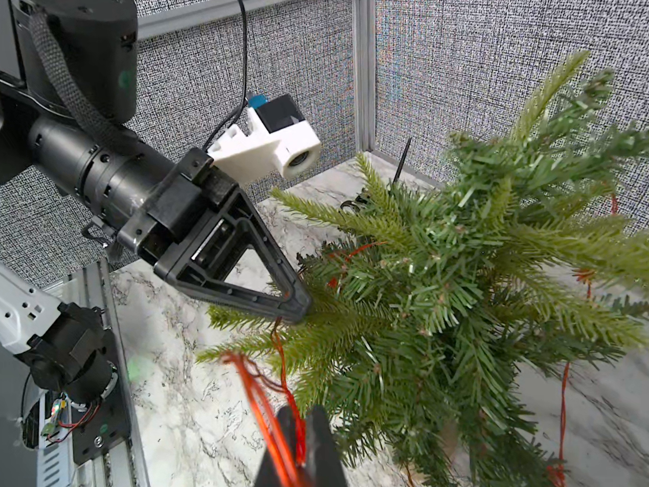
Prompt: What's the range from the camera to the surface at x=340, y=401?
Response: 24.1 cm

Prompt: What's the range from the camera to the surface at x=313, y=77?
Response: 83.6 cm

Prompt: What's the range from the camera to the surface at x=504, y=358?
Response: 24.0 cm

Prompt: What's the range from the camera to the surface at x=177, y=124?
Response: 71.0 cm

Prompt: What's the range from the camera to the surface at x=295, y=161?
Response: 24.6 cm

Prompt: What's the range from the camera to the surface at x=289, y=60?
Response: 78.1 cm

